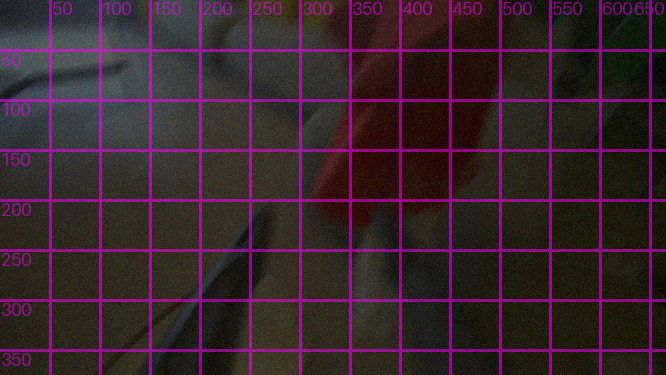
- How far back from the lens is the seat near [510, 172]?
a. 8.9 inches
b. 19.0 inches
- b. 19.0 inches
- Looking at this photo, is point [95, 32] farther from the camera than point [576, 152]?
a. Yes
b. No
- a. Yes
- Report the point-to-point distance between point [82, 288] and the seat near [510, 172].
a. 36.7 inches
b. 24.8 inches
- a. 36.7 inches
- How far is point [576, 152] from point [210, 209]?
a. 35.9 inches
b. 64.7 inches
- b. 64.7 inches
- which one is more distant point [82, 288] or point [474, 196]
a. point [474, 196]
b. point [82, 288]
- b. point [82, 288]
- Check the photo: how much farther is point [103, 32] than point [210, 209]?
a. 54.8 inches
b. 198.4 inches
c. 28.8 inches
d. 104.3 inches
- a. 54.8 inches
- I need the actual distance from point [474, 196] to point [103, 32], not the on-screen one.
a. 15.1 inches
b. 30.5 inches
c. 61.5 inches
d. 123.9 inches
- d. 123.9 inches
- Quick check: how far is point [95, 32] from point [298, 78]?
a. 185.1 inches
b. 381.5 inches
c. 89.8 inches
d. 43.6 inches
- c. 89.8 inches
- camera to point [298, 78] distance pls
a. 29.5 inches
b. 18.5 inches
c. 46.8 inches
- c. 46.8 inches
